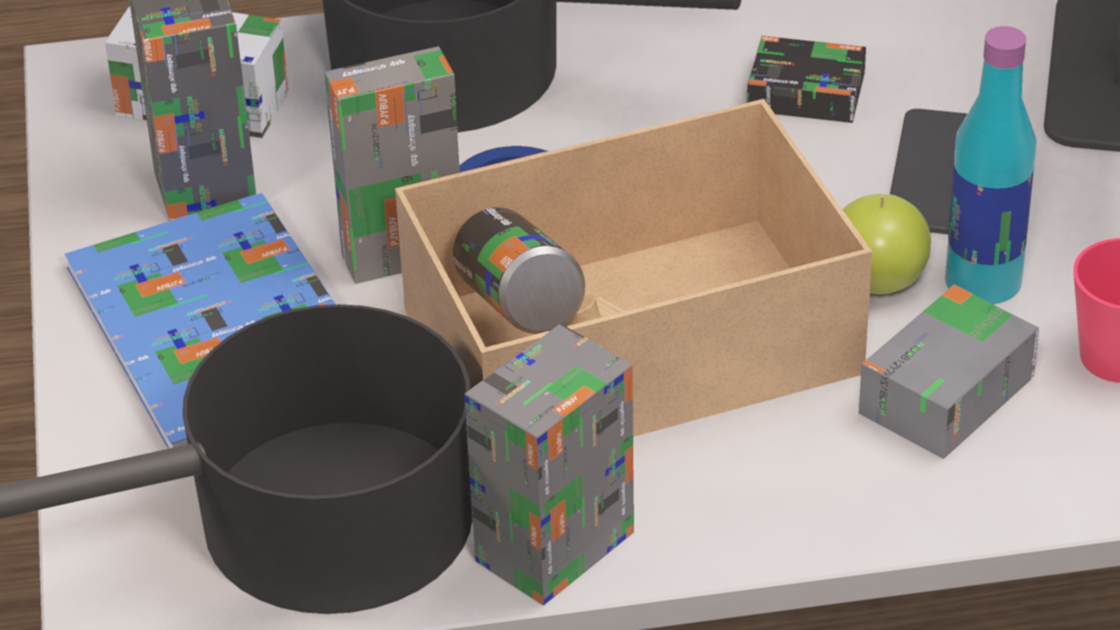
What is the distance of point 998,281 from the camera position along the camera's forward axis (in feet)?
7.357

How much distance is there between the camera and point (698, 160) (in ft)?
7.465

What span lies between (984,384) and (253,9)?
2.068 meters

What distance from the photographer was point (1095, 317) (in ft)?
7.039

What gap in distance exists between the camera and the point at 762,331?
2134mm

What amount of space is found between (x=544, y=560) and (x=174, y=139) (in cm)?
52.4

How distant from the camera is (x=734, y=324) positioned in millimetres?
2119

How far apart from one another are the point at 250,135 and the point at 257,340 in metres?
0.388

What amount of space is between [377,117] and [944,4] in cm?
61.2

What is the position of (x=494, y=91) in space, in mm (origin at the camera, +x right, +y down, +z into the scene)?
(-55, -186, 2424)

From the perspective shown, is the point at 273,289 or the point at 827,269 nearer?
the point at 827,269

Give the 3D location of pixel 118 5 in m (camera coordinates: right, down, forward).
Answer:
(-0.607, -0.426, 4.018)

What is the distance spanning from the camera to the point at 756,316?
2122 millimetres

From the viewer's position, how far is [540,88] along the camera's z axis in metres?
2.467

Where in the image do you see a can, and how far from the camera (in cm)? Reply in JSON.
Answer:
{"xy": [518, 270], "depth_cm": 209.2}

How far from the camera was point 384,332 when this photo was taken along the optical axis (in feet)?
6.904

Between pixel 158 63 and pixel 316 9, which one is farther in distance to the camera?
pixel 316 9
